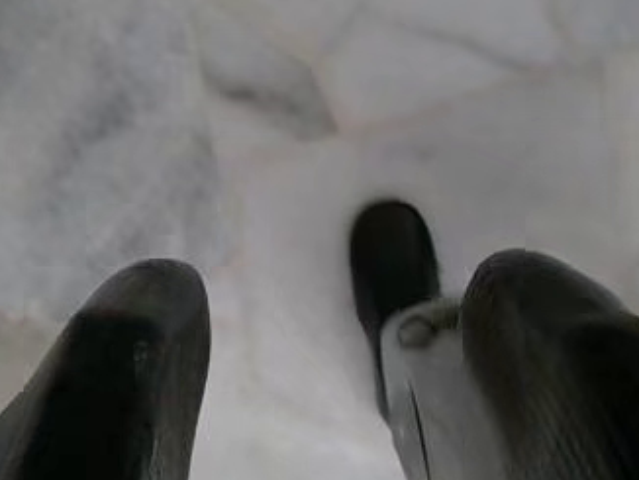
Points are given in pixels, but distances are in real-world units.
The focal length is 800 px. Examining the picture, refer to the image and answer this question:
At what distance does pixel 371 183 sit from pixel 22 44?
1.035 feet

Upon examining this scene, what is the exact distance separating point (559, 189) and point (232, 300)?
0.948 ft

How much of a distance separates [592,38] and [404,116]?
165mm

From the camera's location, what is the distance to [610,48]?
66.5cm

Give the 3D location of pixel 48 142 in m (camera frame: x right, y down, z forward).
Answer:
(-0.231, -0.084, 0.669)

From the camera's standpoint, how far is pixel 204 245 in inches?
26.64

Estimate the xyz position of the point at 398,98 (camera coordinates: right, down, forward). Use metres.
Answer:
(0.065, -0.117, 0.667)

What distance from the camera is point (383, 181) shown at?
673 mm

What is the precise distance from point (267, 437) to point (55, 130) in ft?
1.047

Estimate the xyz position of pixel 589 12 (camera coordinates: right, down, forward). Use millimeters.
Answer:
(219, -186, 663)

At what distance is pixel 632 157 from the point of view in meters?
0.674

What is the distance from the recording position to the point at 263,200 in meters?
0.673

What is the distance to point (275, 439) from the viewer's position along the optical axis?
69.3 centimetres

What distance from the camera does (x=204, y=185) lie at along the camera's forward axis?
67.2cm

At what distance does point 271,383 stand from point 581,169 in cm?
31.5

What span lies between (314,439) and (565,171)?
1.017 feet

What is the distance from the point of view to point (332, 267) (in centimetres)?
67.9

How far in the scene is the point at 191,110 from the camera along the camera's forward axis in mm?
666
